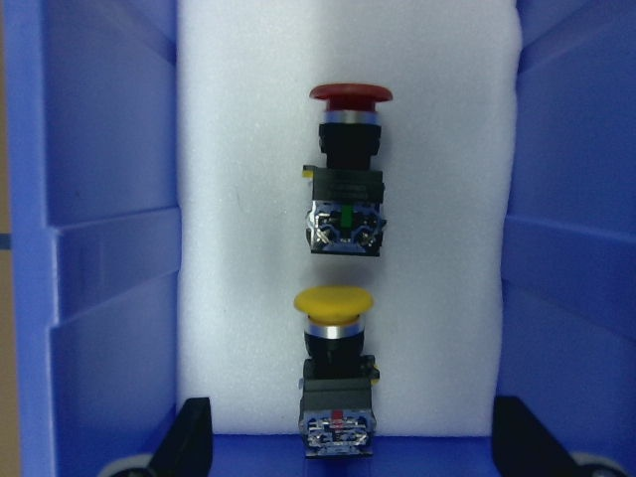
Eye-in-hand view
If the gripper needs to retreat from the white foam, does it go left or right from the camera's viewpoint?
Answer:
right
Filling the blank in 'the white foam is to the ___ of the red-capped button at <354, 96>', which word makes it true, left or right?
Answer:
left
Scanning this photo from bottom to top, which of the yellow button at <330, 305> or the white foam do you reach last?
Answer:
the white foam
Scanning the photo from top to bottom, which of the red-capped button at <354, 96> or the yellow button at <330, 305> would you reach first?
Answer:
the red-capped button
